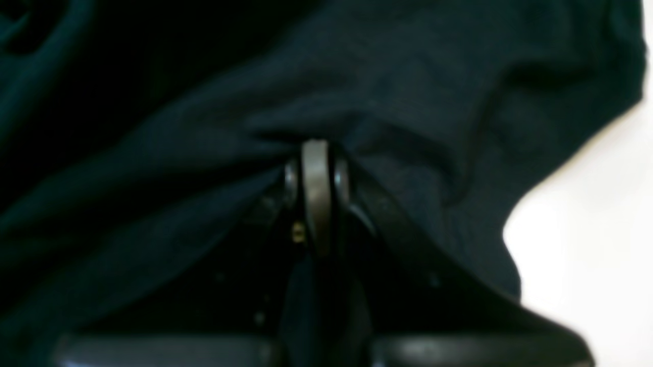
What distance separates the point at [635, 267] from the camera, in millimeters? roughly 125 millimeters
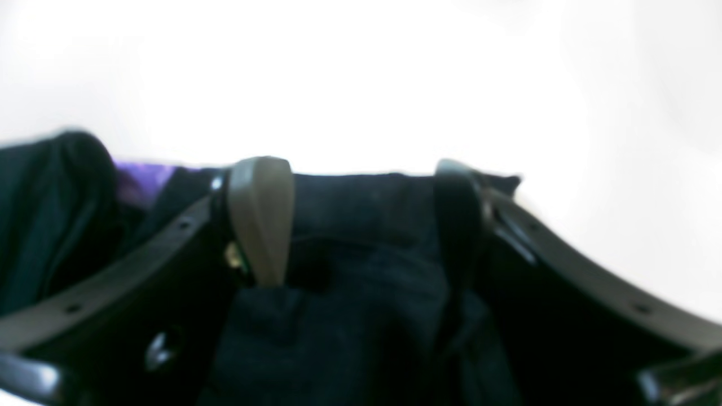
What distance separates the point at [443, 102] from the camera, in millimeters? roughly 211 millimeters
